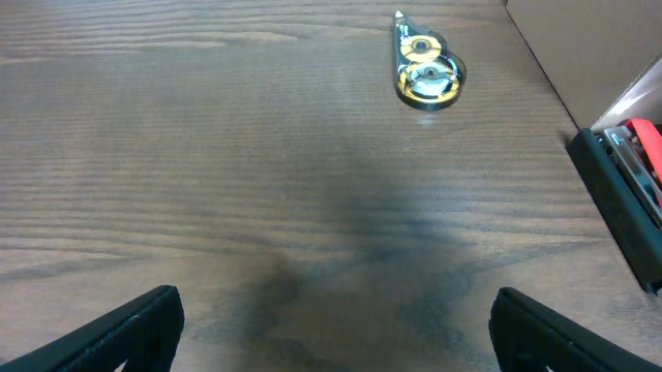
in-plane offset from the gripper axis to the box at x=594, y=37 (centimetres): 14.6 right, then 6.5 up
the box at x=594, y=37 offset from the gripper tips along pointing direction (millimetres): 134
